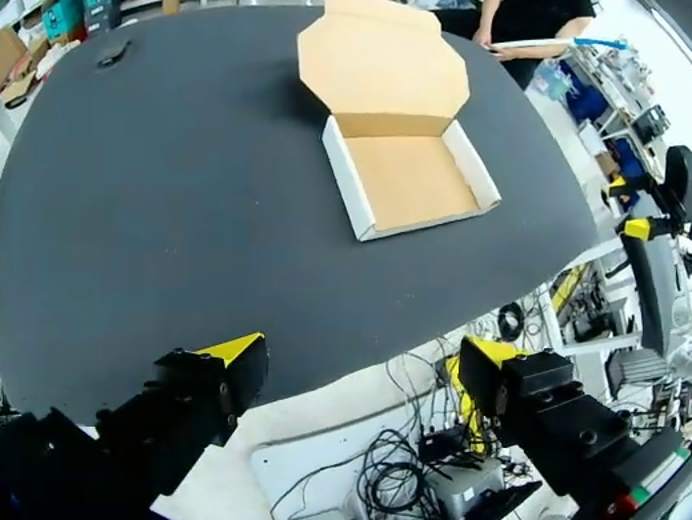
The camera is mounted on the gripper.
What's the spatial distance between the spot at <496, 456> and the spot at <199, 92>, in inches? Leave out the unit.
64.0
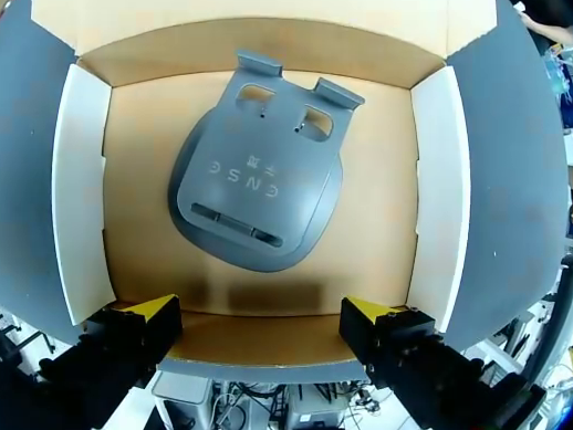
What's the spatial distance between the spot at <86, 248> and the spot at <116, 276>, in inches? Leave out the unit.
1.1
